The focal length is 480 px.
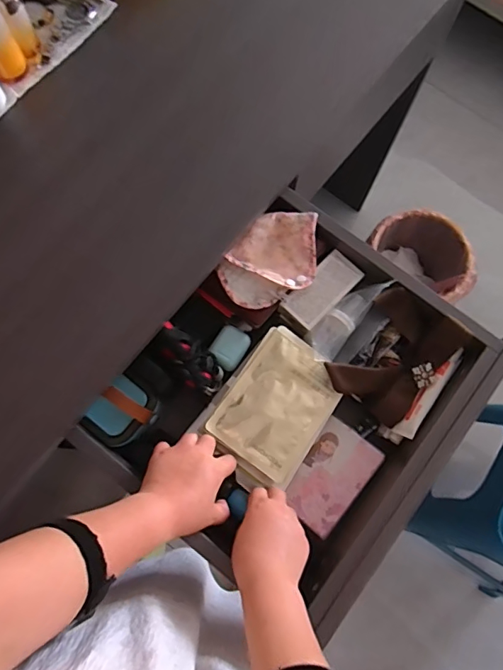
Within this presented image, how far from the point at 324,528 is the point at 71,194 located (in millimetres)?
526

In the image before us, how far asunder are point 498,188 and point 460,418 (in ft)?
4.518

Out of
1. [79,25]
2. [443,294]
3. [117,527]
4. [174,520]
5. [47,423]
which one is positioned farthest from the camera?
[443,294]

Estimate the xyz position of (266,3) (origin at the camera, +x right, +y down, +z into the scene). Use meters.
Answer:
(0.023, -0.495, 0.710)

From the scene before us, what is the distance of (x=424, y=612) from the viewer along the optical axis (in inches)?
48.17

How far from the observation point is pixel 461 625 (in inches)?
48.95

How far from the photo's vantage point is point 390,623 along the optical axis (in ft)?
3.895

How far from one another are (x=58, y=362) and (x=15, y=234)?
6.84 inches

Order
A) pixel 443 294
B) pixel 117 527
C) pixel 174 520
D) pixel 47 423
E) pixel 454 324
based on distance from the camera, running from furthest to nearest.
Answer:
pixel 443 294, pixel 454 324, pixel 47 423, pixel 174 520, pixel 117 527

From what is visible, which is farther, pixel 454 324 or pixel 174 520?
pixel 454 324

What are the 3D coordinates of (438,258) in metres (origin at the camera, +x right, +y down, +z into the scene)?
(0.481, -0.196, 1.224)

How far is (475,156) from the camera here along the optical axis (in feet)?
5.599

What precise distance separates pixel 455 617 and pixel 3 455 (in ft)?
4.053

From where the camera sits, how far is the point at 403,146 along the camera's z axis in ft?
5.211

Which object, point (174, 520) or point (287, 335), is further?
point (287, 335)

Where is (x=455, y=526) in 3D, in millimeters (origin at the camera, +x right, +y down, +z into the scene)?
(405, 381, 946)

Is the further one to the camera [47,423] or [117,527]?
[47,423]

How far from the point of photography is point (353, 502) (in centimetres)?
61.3

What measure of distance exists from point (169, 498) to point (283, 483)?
155 millimetres

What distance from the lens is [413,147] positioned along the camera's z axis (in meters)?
1.594

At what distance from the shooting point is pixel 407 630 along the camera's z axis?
1203 millimetres

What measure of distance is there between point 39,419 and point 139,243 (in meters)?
0.238

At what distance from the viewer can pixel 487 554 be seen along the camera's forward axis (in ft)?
2.926
